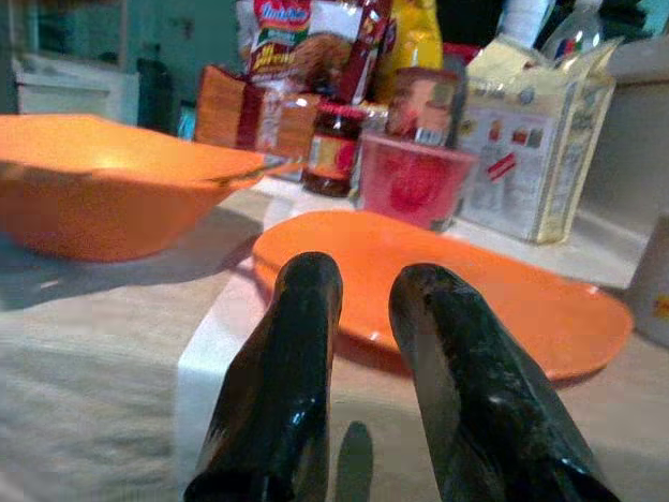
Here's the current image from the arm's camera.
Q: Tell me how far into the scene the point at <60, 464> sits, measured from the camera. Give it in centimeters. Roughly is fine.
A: 18 cm
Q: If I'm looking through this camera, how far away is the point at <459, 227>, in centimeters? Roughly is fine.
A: 52 cm
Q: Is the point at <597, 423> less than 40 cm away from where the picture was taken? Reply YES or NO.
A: YES
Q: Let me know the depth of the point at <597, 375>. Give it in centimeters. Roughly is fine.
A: 22 cm
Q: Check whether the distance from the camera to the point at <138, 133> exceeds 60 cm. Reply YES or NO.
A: NO
